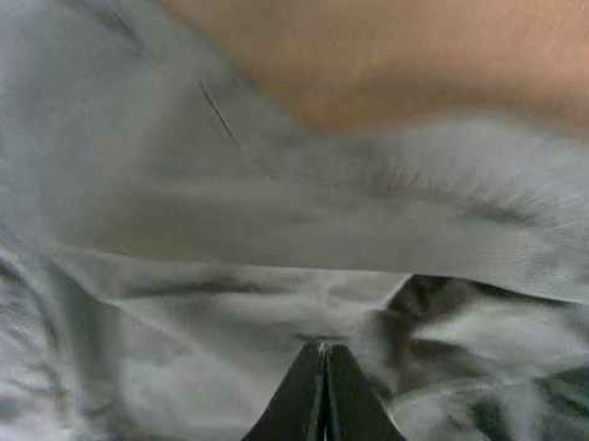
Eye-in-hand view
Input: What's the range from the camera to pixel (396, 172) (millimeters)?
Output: 200 mm
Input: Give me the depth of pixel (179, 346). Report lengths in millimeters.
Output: 238 mm
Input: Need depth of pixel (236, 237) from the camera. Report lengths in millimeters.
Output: 232 mm
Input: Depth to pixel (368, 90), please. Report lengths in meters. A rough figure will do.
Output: 0.21 m
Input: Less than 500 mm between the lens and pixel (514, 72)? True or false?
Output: true
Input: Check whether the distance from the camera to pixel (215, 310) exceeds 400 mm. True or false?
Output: false
